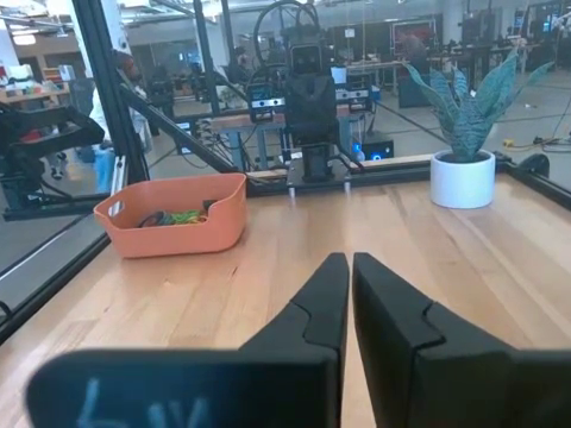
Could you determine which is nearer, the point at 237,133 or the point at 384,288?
the point at 384,288

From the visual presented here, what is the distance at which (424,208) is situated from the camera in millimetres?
613

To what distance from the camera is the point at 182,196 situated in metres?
0.664

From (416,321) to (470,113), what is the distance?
55.5cm

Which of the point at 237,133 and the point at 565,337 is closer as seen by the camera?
the point at 565,337

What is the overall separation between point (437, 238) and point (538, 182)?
0.861ft

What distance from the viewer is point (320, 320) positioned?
67 millimetres

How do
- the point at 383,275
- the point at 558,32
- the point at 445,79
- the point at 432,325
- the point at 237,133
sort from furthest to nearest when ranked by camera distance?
the point at 558,32, the point at 237,133, the point at 445,79, the point at 383,275, the point at 432,325

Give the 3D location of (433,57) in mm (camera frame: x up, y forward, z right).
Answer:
(1722, 4135, 1632)

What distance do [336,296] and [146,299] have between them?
1.437ft

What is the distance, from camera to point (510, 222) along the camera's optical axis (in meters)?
0.526

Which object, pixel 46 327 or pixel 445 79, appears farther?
pixel 445 79

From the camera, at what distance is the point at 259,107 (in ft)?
2.008

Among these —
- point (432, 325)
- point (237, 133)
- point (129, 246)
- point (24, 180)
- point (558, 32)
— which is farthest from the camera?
point (558, 32)

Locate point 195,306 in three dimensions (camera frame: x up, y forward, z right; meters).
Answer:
(-0.103, 0.441, -0.100)

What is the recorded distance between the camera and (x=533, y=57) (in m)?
4.031

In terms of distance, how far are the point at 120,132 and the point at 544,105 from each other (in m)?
5.122

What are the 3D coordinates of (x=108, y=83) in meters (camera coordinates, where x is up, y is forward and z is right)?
(0.232, 0.708, -0.313)

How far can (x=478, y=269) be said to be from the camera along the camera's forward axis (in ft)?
1.411

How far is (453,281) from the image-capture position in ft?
1.360

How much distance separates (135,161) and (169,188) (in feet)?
0.499

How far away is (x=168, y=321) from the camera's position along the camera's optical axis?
0.421m

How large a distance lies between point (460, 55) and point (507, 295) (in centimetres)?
450.2
